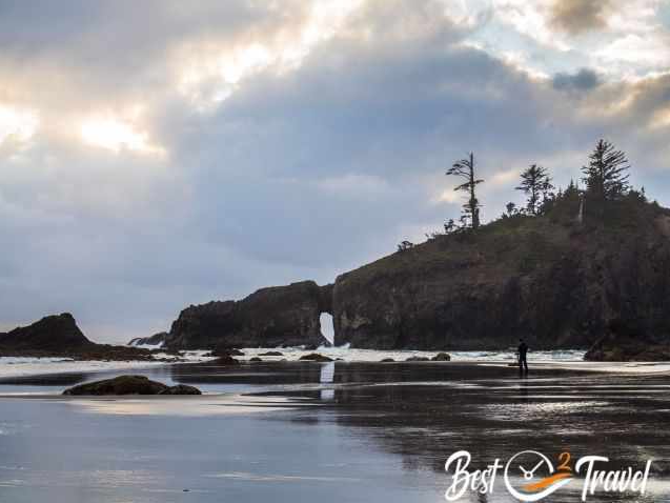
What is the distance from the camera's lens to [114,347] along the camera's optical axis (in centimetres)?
7099

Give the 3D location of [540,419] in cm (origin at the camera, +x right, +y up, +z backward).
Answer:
(396, -324, -1462)

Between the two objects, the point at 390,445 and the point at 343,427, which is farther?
the point at 343,427

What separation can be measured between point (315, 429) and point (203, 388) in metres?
13.3

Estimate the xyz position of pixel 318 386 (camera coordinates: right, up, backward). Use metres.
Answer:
(-0.59, -4.77, -26.72)

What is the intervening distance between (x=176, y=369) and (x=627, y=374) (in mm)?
23746

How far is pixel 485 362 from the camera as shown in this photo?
53.7m

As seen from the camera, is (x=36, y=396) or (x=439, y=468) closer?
(x=439, y=468)

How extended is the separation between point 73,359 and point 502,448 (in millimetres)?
49410

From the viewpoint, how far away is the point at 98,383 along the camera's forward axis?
2332 centimetres

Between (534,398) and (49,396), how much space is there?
45.9 feet

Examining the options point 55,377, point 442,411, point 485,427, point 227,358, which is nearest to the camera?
point 485,427

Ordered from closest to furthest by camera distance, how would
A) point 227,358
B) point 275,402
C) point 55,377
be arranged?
point 275,402, point 55,377, point 227,358

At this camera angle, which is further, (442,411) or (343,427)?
(442,411)

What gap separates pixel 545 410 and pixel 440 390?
726 cm

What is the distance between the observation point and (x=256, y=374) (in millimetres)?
37247

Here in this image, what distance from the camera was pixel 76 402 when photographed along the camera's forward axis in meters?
20.0

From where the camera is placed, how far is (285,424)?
47.0 feet

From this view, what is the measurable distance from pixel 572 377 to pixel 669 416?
16601 millimetres

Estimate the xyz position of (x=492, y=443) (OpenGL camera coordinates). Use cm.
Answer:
(233, -284, -1120)

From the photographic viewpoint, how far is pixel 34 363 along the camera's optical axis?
4824cm

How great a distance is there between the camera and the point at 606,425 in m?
13.4

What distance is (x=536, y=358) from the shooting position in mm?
63699
